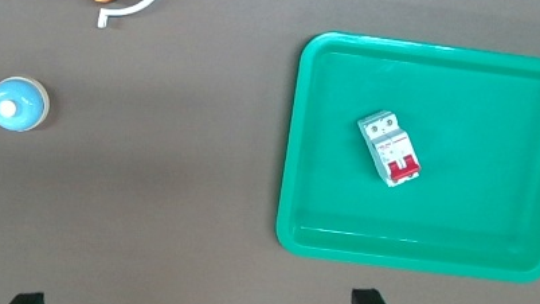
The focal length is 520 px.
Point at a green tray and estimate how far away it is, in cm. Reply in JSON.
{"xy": [493, 123], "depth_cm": 60.4}
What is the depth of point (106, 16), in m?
0.588
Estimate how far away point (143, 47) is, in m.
0.598
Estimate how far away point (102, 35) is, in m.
0.596
